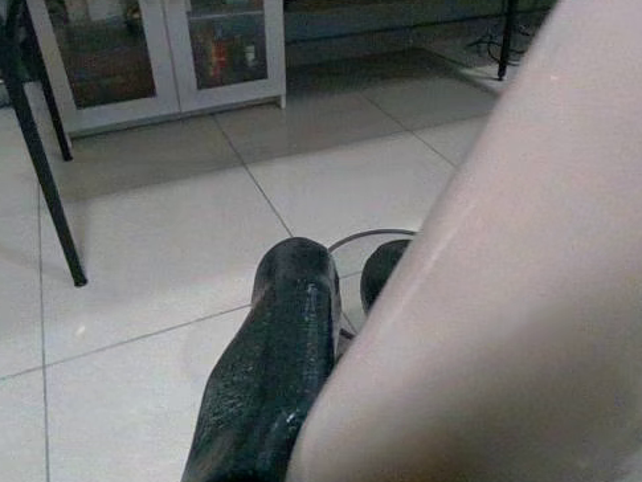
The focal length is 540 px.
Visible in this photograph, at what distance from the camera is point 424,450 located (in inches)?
2.60

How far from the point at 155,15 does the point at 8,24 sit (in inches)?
22.78

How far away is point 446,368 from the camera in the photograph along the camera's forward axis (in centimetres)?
6.2

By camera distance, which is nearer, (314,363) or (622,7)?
(622,7)

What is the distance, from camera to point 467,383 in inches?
2.41

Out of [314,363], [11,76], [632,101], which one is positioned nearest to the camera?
[632,101]

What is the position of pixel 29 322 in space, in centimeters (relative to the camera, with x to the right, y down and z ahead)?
(-51.8, 14.5, 95.2)

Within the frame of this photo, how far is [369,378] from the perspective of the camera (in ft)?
0.22

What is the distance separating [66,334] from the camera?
36.67 inches

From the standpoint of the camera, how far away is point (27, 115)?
81.8cm

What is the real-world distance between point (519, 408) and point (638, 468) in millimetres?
25

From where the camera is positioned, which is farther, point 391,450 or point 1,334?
point 1,334

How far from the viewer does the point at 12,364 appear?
88.0cm

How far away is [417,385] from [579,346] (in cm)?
1.9

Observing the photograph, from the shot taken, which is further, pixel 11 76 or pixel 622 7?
pixel 11 76

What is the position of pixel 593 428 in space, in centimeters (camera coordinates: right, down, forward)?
(3.1, 2.1, 6.1)

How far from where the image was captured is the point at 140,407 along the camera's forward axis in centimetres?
82.3

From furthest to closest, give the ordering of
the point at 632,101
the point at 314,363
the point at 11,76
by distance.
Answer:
the point at 11,76
the point at 314,363
the point at 632,101

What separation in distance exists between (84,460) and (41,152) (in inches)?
18.78

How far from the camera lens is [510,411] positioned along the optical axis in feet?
0.20

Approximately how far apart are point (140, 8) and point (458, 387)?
1.47 metres

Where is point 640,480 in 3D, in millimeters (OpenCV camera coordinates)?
(44, 33, 74)
